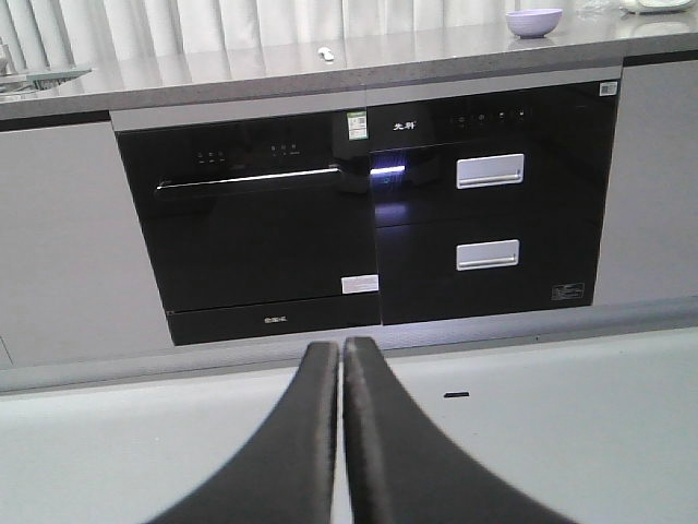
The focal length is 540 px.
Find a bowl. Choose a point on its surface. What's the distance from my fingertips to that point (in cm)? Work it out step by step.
Where the fingertips would meet: pixel (336, 375), depth ≈ 12.0 cm
Bowl: pixel (531, 22), depth ≈ 139.5 cm
Ahead = object depth − fingertip depth = 139.5 − 12.0 = 127.5 cm
Right of the fingertips ≈ 50.0 cm
Down from the fingertips ≈ -58.5 cm
Total distance = √(ahead² + right² + down²) = √(127.5² + 50.0² + (-58.5)²) = 148.9 cm
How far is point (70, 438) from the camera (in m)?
1.39
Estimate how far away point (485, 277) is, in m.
1.47
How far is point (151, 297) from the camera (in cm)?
144.6
